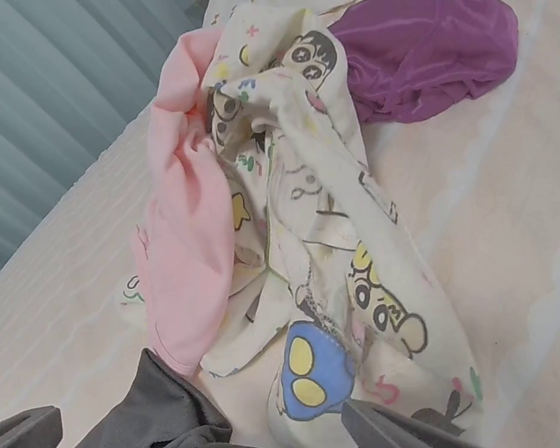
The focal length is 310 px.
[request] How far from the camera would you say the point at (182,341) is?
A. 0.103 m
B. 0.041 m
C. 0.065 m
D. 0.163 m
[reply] D
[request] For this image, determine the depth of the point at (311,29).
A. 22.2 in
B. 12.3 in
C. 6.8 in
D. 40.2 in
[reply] C
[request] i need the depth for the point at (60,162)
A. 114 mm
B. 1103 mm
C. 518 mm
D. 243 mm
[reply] B
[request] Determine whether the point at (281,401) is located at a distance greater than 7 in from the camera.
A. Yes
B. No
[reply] B
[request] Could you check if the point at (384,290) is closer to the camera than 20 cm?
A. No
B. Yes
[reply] B
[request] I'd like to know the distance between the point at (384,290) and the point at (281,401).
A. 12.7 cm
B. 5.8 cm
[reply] B
